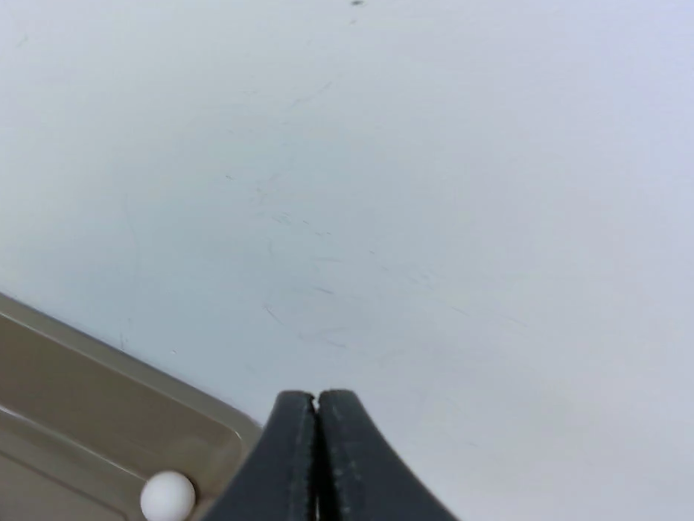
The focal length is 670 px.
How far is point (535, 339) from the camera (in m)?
0.36
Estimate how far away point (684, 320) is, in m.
0.32
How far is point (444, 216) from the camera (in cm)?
33.1
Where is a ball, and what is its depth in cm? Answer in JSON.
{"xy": [168, 496], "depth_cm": 48.7}
